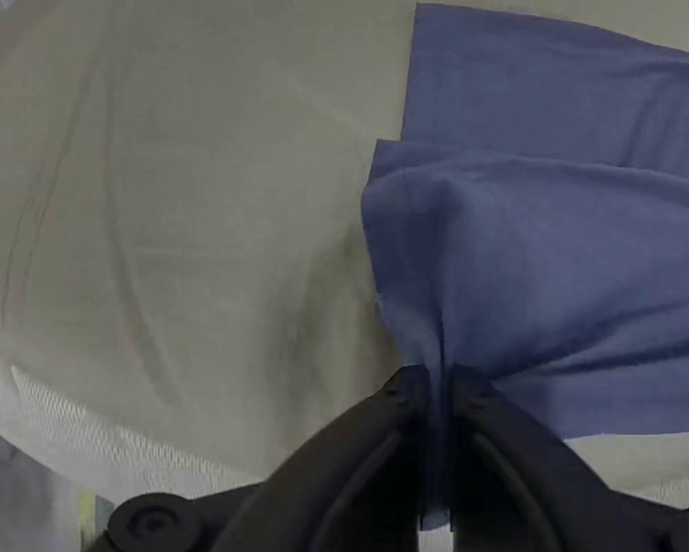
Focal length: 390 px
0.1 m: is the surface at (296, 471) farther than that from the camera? No.
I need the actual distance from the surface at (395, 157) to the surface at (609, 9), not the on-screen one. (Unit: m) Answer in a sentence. Between the surface at (395, 157) and the surface at (609, 9), the distance is 0.287 m.
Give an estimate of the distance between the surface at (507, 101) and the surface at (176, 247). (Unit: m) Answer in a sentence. The surface at (176, 247) lies at a distance from the surface at (507, 101) of about 0.208 m.
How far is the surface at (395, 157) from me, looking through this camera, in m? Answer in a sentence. The distance between the lens and the surface at (395, 157) is 0.200 m.
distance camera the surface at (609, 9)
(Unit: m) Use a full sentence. The camera's distance to the surface at (609, 9) comes out to 0.245 m.
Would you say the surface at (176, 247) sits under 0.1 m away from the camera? No.
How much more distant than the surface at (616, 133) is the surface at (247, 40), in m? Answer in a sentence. The distance from the camera to the surface at (247, 40) exceeds that to the surface at (616, 133) by 0.080 m.
